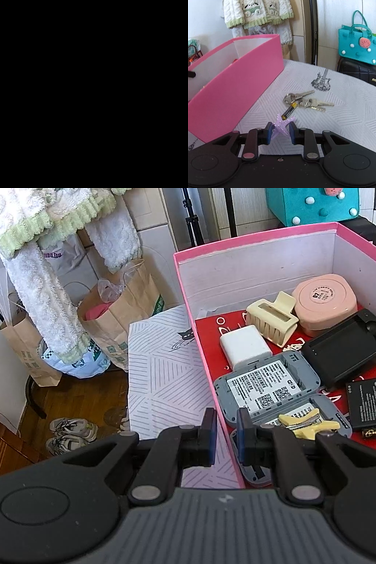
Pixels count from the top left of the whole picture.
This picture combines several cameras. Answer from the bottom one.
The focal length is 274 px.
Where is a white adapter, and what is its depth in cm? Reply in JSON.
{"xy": [245, 346], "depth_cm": 27.9}
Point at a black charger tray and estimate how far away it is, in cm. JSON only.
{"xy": [353, 346], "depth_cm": 25.1}
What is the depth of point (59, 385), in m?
1.185
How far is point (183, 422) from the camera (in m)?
0.252
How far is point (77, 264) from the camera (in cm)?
101.4
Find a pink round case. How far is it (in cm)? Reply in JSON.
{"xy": [325, 300], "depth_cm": 28.8}
